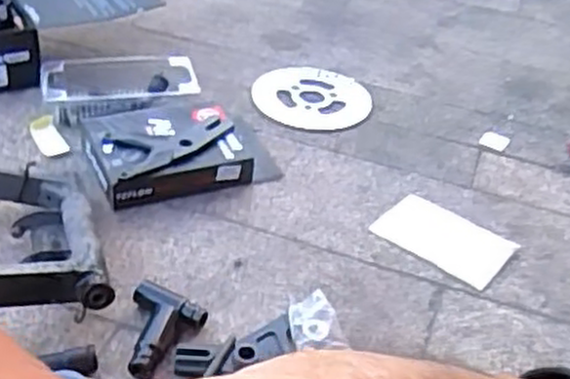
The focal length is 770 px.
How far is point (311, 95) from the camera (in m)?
1.11
